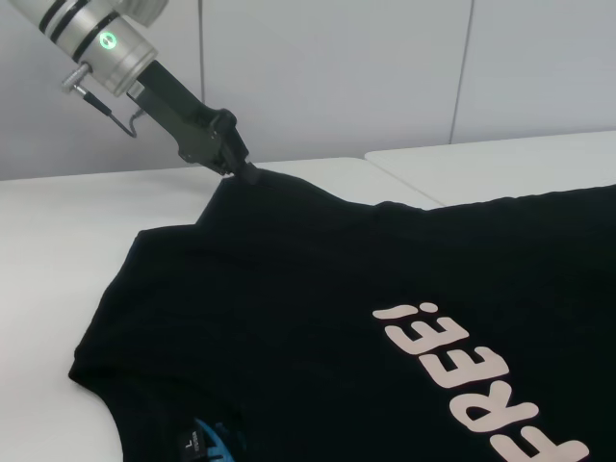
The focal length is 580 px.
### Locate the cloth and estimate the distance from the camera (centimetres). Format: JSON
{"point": [384, 289], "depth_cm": 48.0}

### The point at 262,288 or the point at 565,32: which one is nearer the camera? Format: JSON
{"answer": "point at 262,288"}

